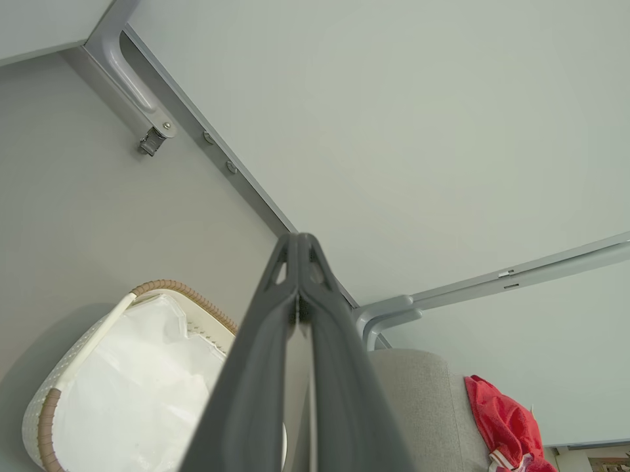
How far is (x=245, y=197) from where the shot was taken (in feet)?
2.781

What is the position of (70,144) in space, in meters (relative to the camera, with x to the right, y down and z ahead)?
(-0.413, -0.155, 0.497)

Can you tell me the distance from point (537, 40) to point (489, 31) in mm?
77

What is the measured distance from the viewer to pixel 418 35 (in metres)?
0.543

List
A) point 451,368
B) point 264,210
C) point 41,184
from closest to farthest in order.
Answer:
point 41,184 → point 451,368 → point 264,210

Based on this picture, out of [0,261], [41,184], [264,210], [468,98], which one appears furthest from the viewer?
[264,210]

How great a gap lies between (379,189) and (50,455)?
68.7cm

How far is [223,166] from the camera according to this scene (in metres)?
0.810

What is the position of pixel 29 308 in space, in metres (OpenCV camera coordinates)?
(-0.373, 0.096, 0.383)

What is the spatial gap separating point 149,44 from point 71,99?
0.645 ft

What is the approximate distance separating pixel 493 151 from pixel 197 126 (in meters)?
0.653

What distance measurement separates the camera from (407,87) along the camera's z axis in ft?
1.969

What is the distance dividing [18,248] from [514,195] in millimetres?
889

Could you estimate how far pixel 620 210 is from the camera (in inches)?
27.26

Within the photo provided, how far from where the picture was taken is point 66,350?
0.404 meters

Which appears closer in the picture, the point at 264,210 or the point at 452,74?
the point at 452,74

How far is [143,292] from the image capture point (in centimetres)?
37.1

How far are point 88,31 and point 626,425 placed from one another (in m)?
1.942

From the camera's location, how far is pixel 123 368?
1.331 feet

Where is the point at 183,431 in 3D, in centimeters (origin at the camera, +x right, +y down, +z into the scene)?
(-19.0, 28.4, 45.2)

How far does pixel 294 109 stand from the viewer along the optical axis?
2.141 feet

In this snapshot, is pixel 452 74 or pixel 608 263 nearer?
pixel 452 74
